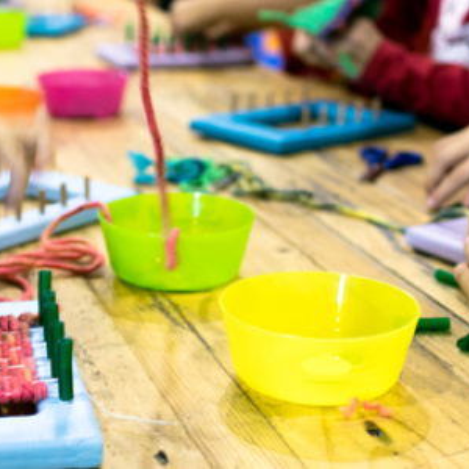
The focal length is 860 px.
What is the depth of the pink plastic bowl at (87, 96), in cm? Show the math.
Edges: (38, 81), (126, 80)
True size: about 14.5 cm
Size in the image = sqrt((126 - 38)^2 + (81 - 80)^2) = 88 px
Distance = focal length * true size / size in the image = 860 * 14.5 / 88 = 141.7 cm
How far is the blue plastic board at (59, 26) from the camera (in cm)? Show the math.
Edges: (26, 25), (85, 24)
True size: about 15.0 cm
Size in the image = sqrt((85 - 26)^2 + (25 - 24)^2) = 59 px
Distance = focal length * true size / size in the image = 860 * 15.0 / 59 = 218.6 cm
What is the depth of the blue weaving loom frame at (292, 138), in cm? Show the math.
Edges: (212, 138), (407, 113)
True size: about 30.2 cm
Size in the image = sqrt((407 - 212)^2 + (138 - 113)^2) = 197 px
Distance = focal length * true size / size in the image = 860 * 30.2 / 197 = 131.8 cm
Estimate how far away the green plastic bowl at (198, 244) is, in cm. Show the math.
Edges: (98, 222), (253, 222)
True size: about 14.7 cm
Size in the image = 253 - 98 = 155 px
Distance = focal length * true size / size in the image = 860 * 14.7 / 155 = 81.6 cm
